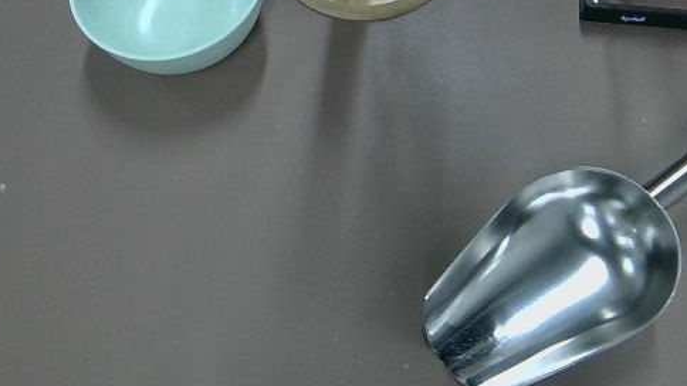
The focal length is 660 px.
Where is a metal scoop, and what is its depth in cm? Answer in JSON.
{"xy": [575, 264], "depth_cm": 37.5}
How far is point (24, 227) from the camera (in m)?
0.440
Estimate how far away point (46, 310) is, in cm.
41.7
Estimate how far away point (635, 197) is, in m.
0.365
